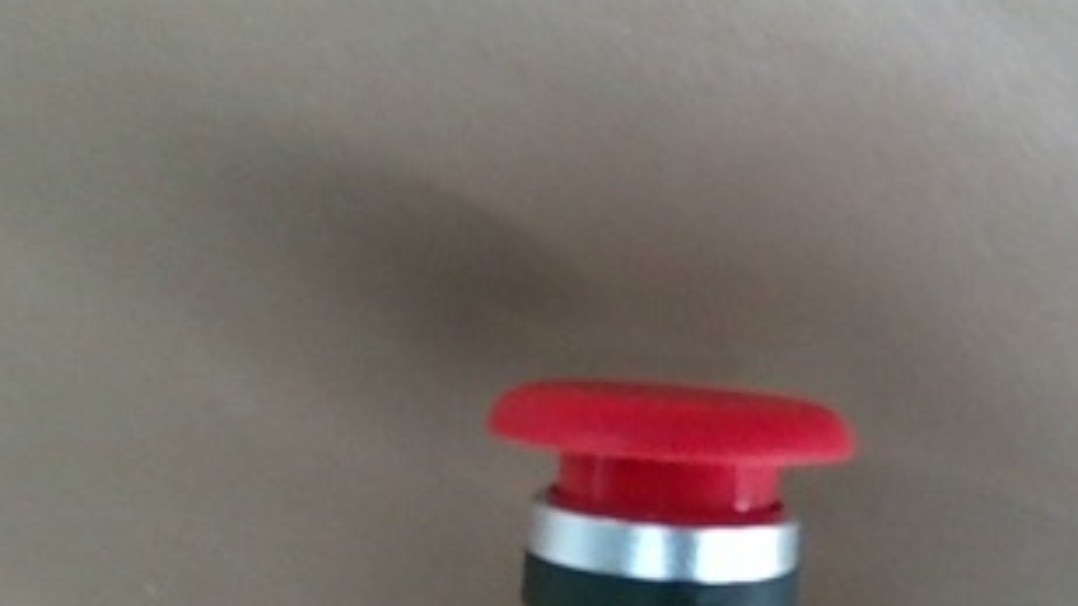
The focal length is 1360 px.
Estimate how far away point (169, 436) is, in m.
0.186
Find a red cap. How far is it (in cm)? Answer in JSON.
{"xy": [652, 450], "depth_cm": 13.5}
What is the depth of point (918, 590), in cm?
18.9
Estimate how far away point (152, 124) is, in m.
0.177
